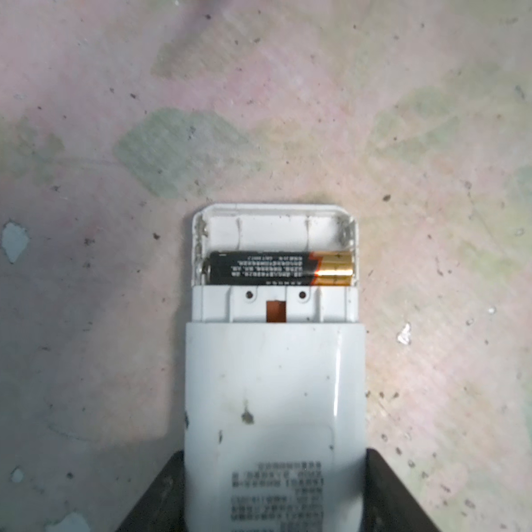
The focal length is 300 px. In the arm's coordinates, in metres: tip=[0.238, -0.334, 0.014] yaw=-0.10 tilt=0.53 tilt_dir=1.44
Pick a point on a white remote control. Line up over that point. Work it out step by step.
White remote control: at (274, 404)
Spot straight below the gripper: (270, 463)
Gap right in the picture ≈ 0.001 m
Gap up in the picture ≈ 0.020 m
Picture right, in the arm's axes = (cos(yaw), sin(yaw)) = (cos(-0.10), sin(-0.10)) = (0.995, -0.100)
Picture up, in the arm's axes = (-sin(yaw), cos(yaw)) = (0.100, 0.995)
Move = gap right × picture right + gap up × picture up = 0.001 × (0.995, -0.100) + 0.020 × (0.100, 0.995) = (0.003, 0.020) m
New position = tip + move = (0.238, -0.334) + (0.003, 0.020) = (0.241, -0.314) m
Distance to move = √(0.003² + 0.020²) = 0.02022 m
Lined up already (within 0.02 m)? 0.02022 ≥ 0.02, so no
